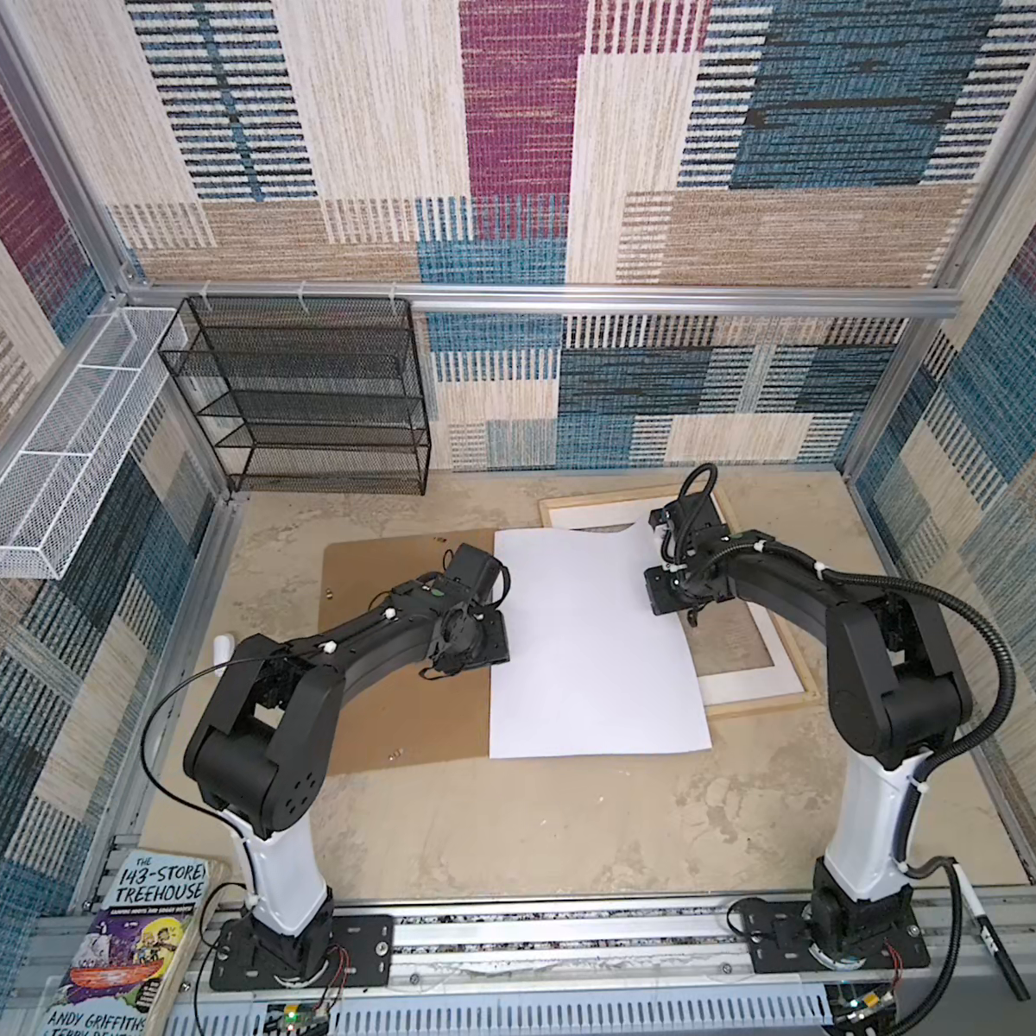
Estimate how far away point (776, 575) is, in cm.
66.1
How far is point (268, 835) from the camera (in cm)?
50.5
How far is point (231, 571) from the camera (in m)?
1.106
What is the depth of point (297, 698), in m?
0.494
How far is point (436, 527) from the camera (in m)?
1.177
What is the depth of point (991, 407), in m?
0.906
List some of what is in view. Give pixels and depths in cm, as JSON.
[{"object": "brown frame backing board", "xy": [362, 566], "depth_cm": 113.1}, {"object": "white photo mat board", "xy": [721, 688], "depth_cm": 97.1}, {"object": "dark photo print", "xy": [590, 671], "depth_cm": 95.7}, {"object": "black wire shelf rack", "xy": [295, 394], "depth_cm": 112.6}]
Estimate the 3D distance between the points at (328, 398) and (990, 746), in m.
1.154
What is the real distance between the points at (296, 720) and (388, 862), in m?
0.419
